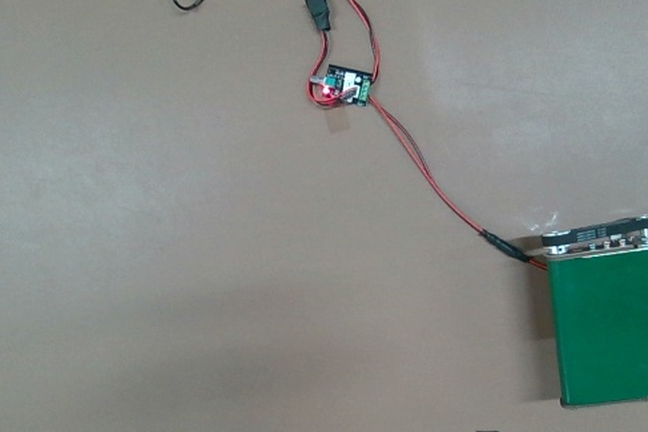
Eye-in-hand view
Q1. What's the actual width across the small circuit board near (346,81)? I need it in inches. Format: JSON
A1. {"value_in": 1.3}

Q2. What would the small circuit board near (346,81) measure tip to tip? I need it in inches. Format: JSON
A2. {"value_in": 2.0}

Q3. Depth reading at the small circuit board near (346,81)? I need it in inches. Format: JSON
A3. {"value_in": 21.5}

